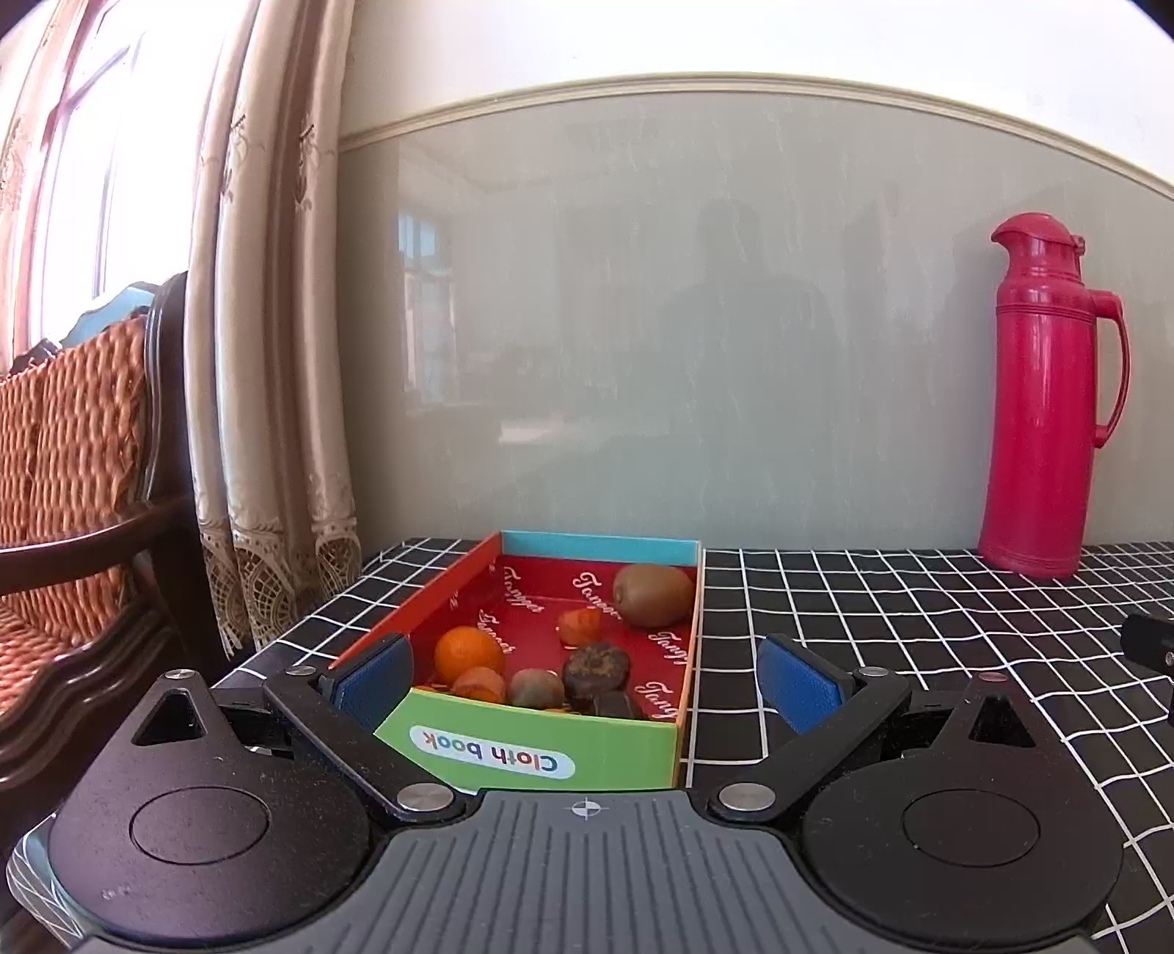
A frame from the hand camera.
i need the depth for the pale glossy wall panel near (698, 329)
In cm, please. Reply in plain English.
The pale glossy wall panel near (698, 329) is at a depth of 57.3 centimeters.
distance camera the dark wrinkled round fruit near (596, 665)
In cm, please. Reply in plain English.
From the viewpoint of this photo, the dark wrinkled round fruit near (596, 665) is 30.6 centimeters away.
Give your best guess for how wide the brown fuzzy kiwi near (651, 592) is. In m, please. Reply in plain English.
Width-wise, the brown fuzzy kiwi near (651, 592) comes in at 0.061 meters.
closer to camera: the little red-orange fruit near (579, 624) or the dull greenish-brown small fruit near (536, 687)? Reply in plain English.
In the comparison between the little red-orange fruit near (579, 624) and the dull greenish-brown small fruit near (536, 687), the closer to the camera is the dull greenish-brown small fruit.
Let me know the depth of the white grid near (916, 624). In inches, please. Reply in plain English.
Measured from the camera, the white grid near (916, 624) is 15.0 inches away.
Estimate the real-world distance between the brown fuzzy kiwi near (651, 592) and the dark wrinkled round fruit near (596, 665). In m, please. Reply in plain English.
The Euclidean distance from the brown fuzzy kiwi near (651, 592) to the dark wrinkled round fruit near (596, 665) measures 0.095 meters.
